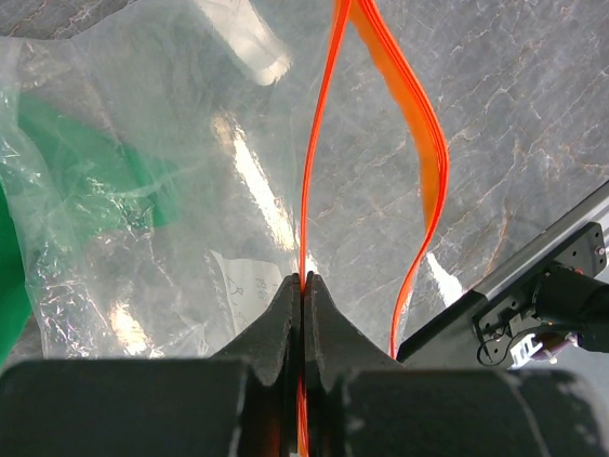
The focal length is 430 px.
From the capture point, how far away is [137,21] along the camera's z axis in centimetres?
26.3

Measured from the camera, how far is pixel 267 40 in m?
0.277

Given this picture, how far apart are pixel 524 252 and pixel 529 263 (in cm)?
1.5

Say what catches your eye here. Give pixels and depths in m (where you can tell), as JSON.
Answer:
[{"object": "zipper", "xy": [428, 158]}, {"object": "zip-top bag", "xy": [140, 207], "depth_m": 0.295}]

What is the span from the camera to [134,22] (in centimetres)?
26.3

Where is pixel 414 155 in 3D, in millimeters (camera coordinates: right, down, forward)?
(96, -64, 371)

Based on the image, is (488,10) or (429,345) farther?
(429,345)

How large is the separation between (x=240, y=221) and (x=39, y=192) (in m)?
0.133

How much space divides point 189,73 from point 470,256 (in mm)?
314

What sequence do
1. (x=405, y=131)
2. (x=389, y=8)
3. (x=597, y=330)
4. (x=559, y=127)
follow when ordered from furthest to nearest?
(x=559, y=127)
(x=597, y=330)
(x=405, y=131)
(x=389, y=8)

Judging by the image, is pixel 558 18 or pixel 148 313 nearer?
pixel 148 313

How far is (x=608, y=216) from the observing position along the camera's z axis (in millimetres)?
503

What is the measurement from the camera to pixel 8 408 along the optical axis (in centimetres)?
3.3

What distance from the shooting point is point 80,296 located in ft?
0.971

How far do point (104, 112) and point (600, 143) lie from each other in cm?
50.0

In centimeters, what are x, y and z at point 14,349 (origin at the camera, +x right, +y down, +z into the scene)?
(-20.0, 8.3, 29.1)

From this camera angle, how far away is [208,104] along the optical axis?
0.960 ft

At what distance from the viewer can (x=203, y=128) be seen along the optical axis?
29.5 cm
